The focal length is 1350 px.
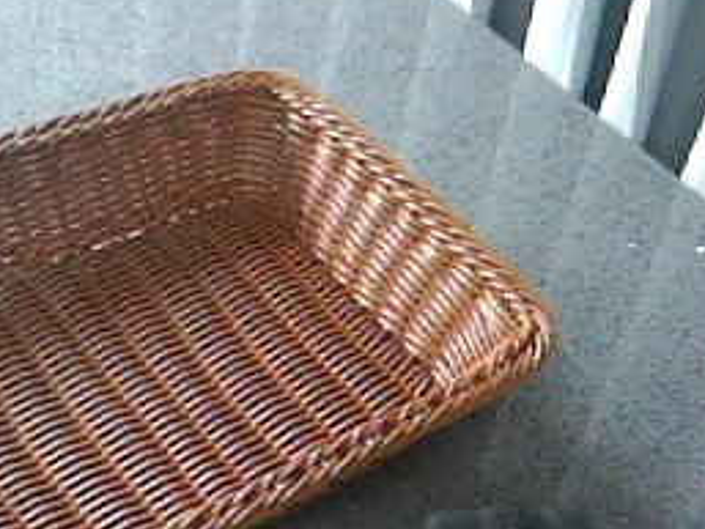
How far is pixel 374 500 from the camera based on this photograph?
0.59m

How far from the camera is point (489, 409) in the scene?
635 mm

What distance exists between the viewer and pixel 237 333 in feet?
2.08

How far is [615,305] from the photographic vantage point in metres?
0.70

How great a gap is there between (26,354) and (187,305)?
7.6 centimetres

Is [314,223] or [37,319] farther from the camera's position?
[314,223]

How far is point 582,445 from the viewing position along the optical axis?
0.63 metres

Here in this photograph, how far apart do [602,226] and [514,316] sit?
0.17 m

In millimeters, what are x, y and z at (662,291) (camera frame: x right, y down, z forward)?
(166, 15, 710)

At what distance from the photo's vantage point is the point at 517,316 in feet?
1.93

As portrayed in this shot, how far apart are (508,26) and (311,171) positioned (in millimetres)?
279

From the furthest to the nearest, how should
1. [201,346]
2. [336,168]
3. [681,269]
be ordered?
[681,269] → [336,168] → [201,346]

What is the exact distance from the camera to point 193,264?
665 millimetres

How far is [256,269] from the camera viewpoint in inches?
26.25

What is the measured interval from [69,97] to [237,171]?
0.12 metres

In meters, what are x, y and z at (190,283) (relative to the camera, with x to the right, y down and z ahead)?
(-0.076, 0.009, 0.656)

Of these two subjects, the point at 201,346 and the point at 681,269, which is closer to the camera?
the point at 201,346

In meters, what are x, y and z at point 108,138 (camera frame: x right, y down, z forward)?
(-0.111, -0.058, 0.641)

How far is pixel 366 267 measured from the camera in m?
0.66

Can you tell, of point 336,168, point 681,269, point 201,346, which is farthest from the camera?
point 681,269

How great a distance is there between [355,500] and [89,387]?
4.91 inches

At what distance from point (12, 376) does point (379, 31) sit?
0.35 m
